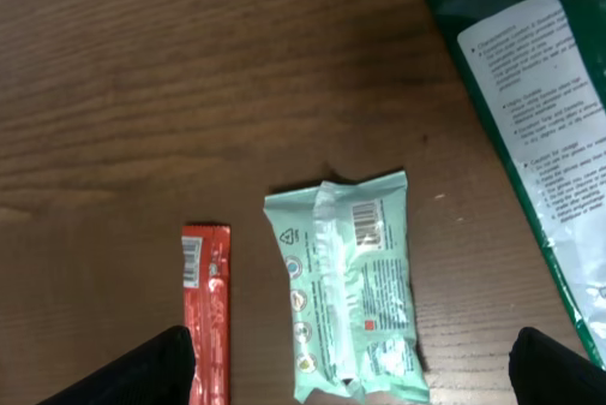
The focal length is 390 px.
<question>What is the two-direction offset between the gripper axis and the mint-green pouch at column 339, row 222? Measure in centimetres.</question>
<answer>left: 0.5, down: 3.0</answer>
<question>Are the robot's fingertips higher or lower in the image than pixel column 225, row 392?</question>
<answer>higher</answer>
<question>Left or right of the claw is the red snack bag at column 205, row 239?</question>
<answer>left</answer>
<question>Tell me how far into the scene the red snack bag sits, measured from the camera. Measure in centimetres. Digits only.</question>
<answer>25.4</answer>
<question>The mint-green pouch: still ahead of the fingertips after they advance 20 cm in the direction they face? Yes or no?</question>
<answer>no</answer>
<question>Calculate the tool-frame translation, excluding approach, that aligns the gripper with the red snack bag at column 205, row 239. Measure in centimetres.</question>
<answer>left: 9.3, down: 5.5</answer>
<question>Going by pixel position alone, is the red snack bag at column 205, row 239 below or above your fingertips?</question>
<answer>above</answer>
